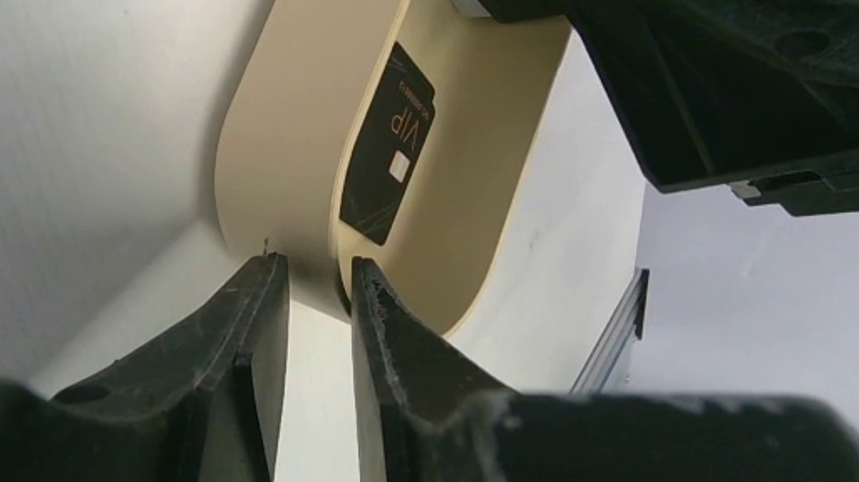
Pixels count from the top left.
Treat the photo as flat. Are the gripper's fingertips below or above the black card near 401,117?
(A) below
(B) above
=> (A)
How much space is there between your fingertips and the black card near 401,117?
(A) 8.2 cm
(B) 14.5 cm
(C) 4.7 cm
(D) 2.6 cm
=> (A)
